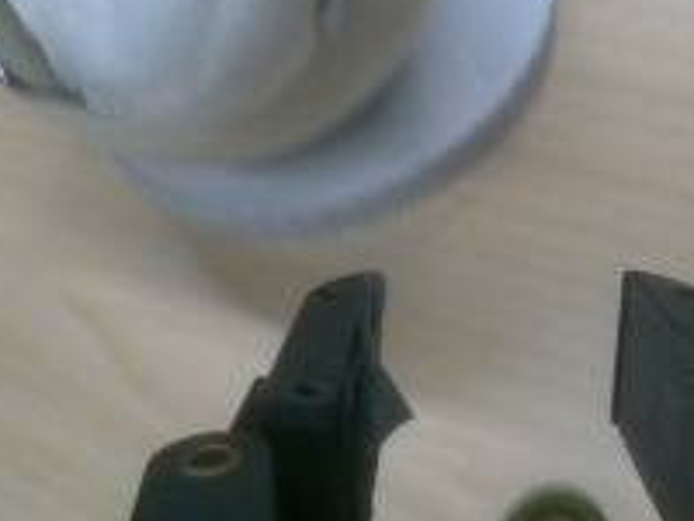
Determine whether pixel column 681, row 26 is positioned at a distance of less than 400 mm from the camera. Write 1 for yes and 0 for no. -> 1
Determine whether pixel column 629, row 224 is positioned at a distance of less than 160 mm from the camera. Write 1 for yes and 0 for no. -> 0
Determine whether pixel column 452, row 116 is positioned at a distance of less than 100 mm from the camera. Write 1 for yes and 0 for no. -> 0
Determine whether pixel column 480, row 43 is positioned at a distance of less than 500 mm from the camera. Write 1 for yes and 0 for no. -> 1
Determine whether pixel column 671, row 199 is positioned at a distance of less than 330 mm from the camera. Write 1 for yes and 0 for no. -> 1
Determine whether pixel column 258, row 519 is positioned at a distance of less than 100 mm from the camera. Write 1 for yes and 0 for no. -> 1
